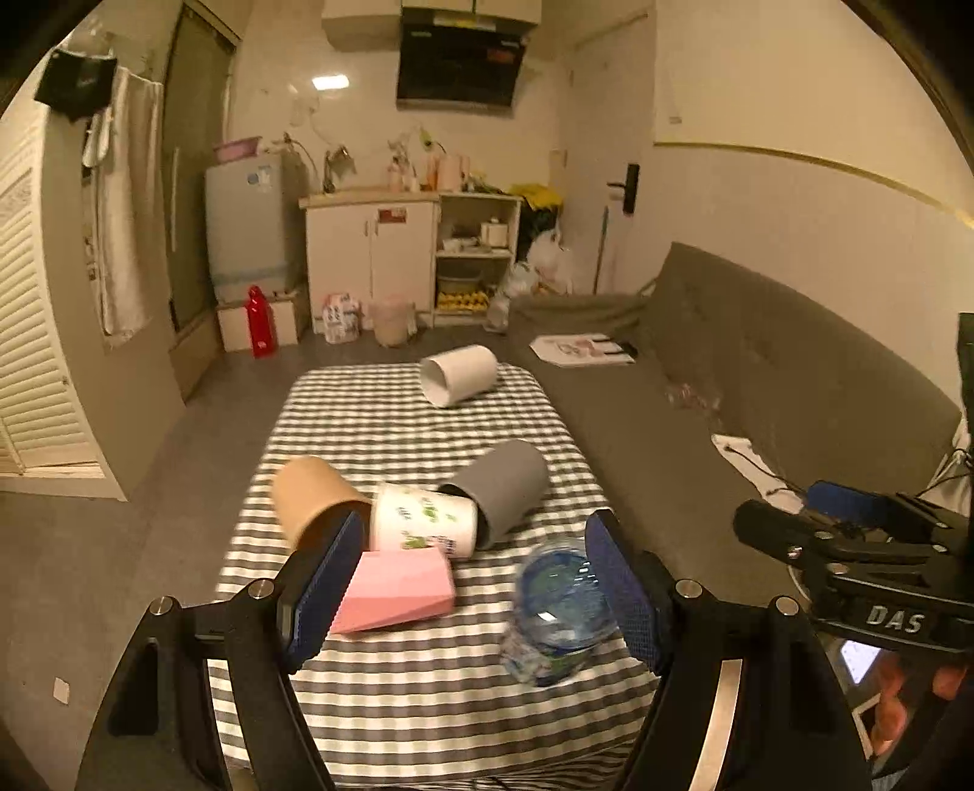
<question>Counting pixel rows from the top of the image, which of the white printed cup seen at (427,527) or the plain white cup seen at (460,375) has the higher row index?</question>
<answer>The white printed cup</answer>
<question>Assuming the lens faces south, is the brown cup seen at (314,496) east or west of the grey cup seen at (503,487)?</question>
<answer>East</answer>
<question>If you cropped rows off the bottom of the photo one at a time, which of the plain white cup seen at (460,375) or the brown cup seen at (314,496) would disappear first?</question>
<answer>The brown cup</answer>
